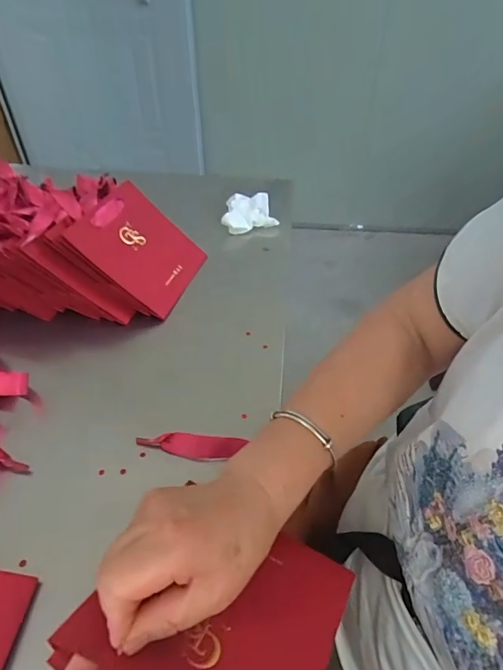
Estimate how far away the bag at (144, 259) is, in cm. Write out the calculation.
Edge pixels: (75, 223), (169, 314)
Real span ≈ 16.0 cm
Span in pixels = √((169 − 75)² + (314 − 223)²) = 131 px
Focal length ≈ 430 px
Depth = focal length × real span / span in pixels = 430 × 16.0 / 131 = 52.5 cm
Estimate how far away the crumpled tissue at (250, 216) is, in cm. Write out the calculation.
Edge pixels: (220, 221), (278, 221)
Real span ≈ 8.9 cm
Span in pixels = 278 − 220 = 58 px
Depth = focal length × real span / span in pixels = 430 × 8.9 / 58 = 66.0 cm
